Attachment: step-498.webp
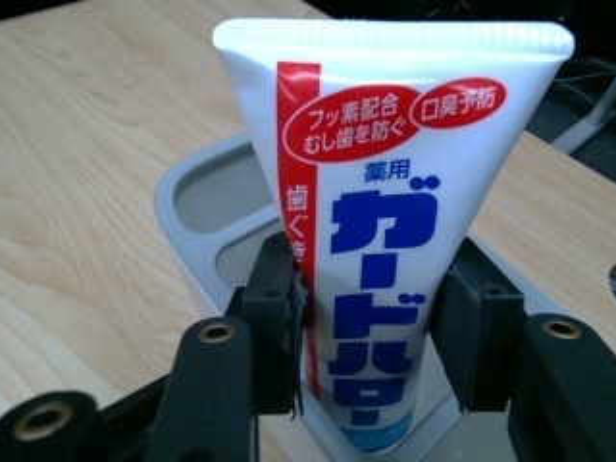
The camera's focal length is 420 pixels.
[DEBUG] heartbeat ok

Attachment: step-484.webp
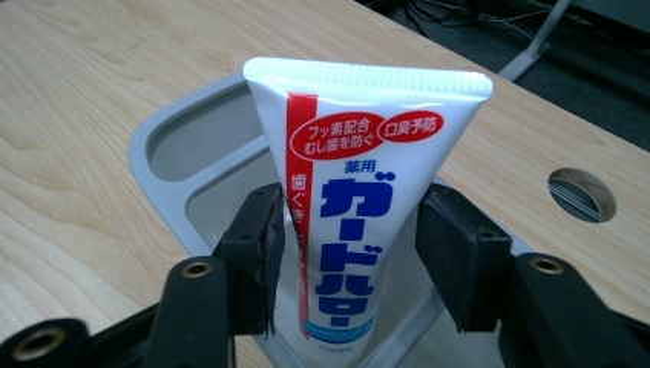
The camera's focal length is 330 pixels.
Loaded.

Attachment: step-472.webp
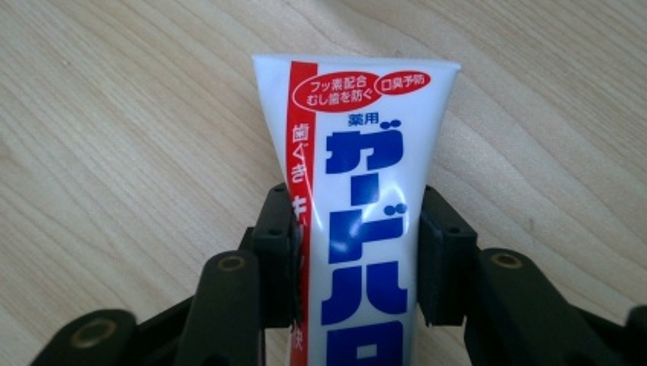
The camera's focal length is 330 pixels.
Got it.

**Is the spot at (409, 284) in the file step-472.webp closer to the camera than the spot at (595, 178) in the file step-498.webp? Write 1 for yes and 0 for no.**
1

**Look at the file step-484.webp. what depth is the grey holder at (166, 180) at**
11.0 centimeters

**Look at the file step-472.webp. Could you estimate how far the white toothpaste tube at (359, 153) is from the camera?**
7.6 centimeters

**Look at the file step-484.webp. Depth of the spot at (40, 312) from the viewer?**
18.9 centimeters

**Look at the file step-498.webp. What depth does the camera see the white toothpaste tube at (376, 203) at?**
7.1 centimeters

